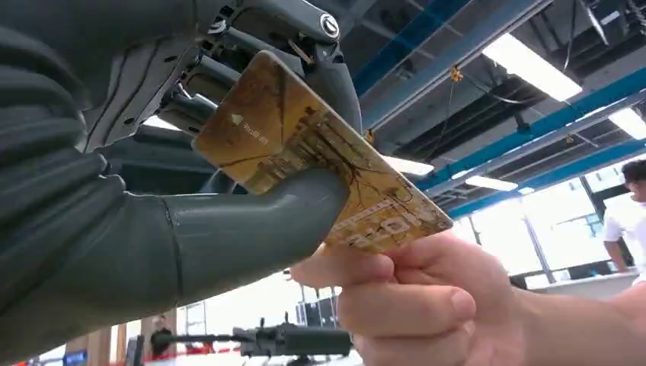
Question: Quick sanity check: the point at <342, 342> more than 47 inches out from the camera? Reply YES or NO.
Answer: NO.

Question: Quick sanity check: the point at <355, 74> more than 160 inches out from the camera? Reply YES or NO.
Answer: NO.

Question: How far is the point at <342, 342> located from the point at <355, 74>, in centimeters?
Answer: It comes to 228.2 centimeters.

